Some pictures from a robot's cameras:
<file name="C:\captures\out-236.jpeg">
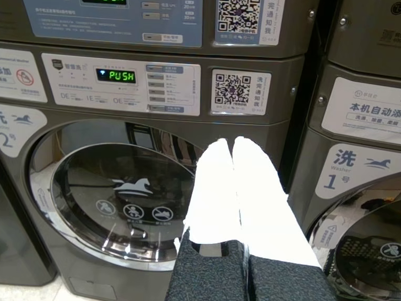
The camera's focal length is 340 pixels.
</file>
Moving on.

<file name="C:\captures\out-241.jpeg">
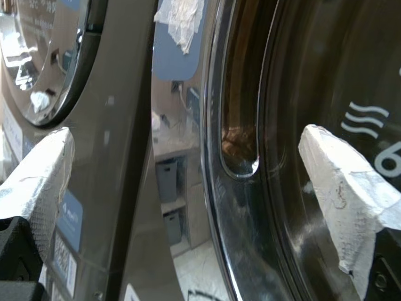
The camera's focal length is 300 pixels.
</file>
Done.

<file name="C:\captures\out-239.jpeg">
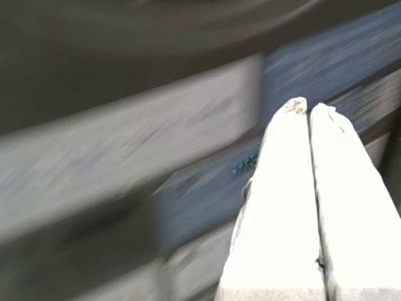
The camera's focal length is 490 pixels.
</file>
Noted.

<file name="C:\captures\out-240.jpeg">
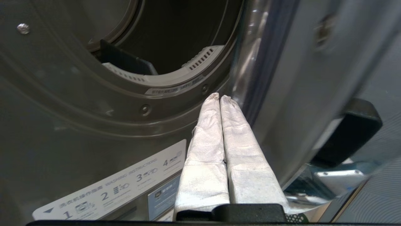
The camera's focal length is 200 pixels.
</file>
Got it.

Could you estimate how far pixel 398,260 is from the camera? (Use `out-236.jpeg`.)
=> roughly 80.6 centimeters
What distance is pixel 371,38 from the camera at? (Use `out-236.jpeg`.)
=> roughly 49.0 centimeters
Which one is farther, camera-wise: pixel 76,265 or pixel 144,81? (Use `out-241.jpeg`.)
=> pixel 76,265
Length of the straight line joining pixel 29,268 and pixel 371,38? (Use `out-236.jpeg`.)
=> roughly 121.8 centimeters
